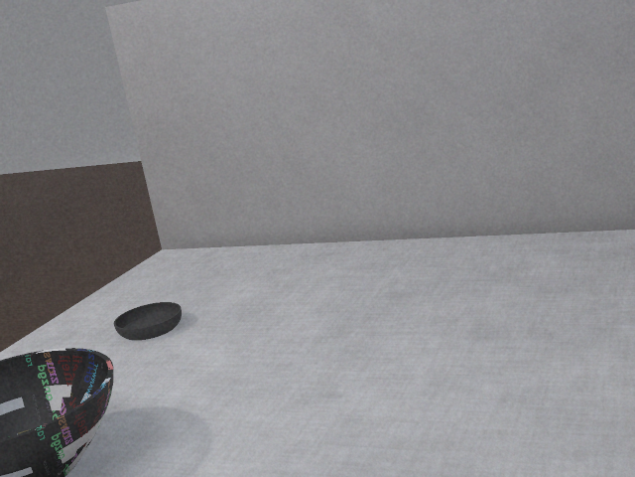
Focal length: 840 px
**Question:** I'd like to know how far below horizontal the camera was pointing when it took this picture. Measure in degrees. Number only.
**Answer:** 16

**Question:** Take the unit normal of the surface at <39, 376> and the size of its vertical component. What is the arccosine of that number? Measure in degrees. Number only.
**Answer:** 64

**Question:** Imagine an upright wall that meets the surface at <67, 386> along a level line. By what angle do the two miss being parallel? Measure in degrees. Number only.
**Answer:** 32

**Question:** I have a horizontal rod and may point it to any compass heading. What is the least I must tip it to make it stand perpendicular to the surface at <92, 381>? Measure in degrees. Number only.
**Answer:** 28

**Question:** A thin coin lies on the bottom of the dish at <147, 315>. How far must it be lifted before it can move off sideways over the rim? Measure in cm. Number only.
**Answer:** 1.1

